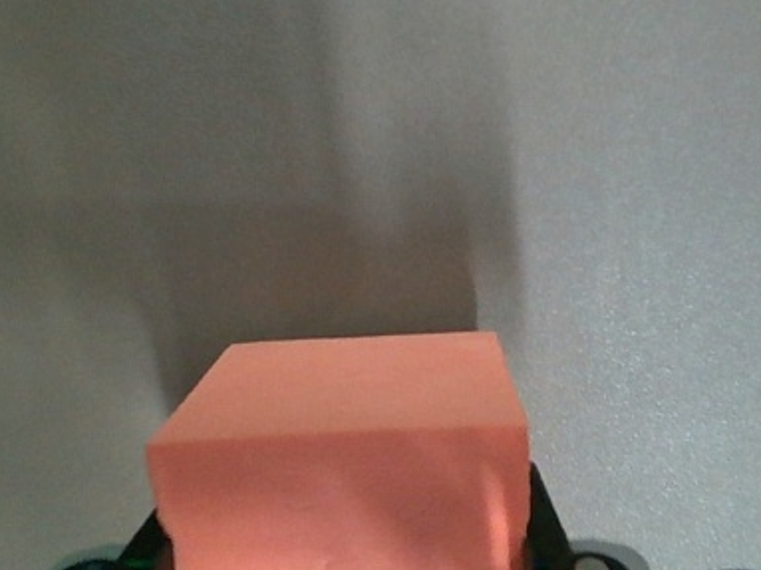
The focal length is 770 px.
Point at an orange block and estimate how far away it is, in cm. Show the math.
Position in the image: (342, 495)
Endpoints: (157, 509), (527, 509)
Span in the image = 527 - 157 = 370 px
Physical span ≈ 5.9 cm
Depth = focal length * physical span / span in the image = 770 * 5.9 / 370 = 12.3 cm
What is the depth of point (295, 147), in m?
0.184
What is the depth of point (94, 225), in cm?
18.9
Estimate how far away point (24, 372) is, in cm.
19.5
